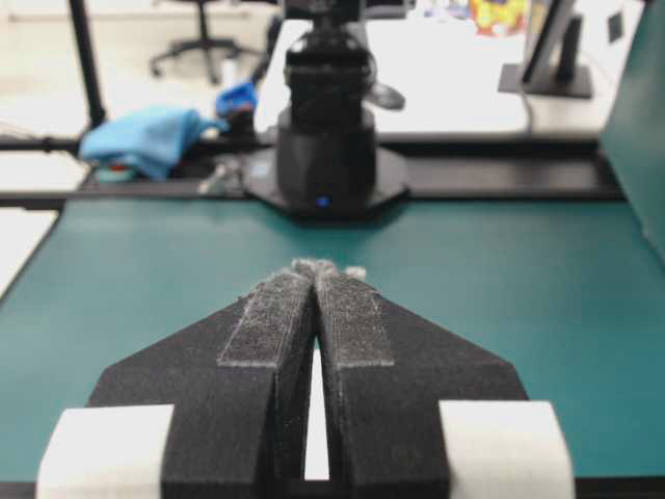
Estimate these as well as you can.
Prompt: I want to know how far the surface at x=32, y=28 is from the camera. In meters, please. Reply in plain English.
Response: The z-distance from the camera to the surface at x=32, y=28 is 4.063 meters.

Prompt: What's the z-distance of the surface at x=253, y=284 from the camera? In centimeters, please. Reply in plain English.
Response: The surface at x=253, y=284 is at a depth of 66.1 centimeters.

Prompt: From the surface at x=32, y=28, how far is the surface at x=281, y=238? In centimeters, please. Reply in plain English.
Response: The distance from the surface at x=32, y=28 to the surface at x=281, y=238 is 399.4 centimeters.

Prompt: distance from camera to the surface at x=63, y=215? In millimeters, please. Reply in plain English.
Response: The surface at x=63, y=215 has a depth from the camera of 778 millimeters.

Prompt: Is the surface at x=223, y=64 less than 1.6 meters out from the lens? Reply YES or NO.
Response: NO.

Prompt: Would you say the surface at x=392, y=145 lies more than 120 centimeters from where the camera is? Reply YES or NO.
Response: NO.

